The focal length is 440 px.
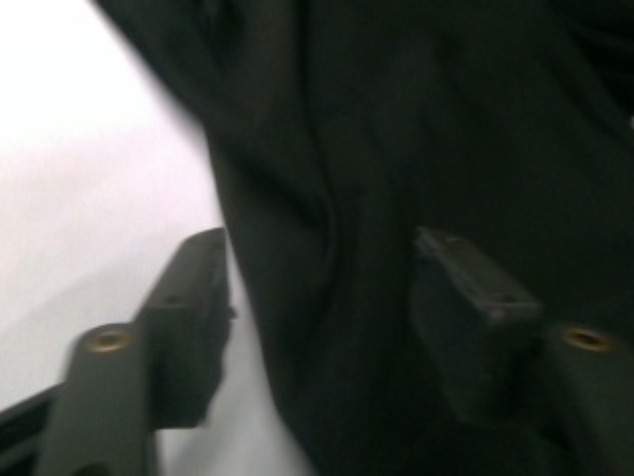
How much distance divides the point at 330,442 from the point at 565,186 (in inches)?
5.89

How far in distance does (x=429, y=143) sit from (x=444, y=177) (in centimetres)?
1.6

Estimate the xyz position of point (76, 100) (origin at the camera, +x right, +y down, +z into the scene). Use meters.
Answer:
(-0.089, -0.050, 0.154)

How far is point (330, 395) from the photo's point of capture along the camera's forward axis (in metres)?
0.101

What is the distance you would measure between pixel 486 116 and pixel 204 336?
0.549 feet

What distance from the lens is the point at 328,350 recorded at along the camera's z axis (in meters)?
0.110

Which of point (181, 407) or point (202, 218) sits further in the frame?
point (202, 218)

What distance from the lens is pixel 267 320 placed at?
109 millimetres

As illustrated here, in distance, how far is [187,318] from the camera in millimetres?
68

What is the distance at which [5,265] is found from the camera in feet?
0.396

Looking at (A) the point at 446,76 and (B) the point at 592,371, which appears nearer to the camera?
(B) the point at 592,371

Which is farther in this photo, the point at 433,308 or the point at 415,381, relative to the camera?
the point at 415,381

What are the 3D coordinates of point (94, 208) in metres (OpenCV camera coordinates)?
(-0.072, -0.009, 0.136)

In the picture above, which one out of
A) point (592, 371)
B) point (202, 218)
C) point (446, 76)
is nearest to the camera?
point (592, 371)

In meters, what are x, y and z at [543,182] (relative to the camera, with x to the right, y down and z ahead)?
(0.091, -0.023, 0.187)

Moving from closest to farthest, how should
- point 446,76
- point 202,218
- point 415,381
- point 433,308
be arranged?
point 433,308 → point 415,381 → point 202,218 → point 446,76

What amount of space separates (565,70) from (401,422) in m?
0.197

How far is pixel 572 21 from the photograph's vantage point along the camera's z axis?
0.239 m

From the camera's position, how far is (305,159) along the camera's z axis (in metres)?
0.155

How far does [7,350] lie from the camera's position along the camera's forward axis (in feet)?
0.363

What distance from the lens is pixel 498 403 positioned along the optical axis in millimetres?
74

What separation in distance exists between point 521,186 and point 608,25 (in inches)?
4.88

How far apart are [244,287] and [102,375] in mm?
60
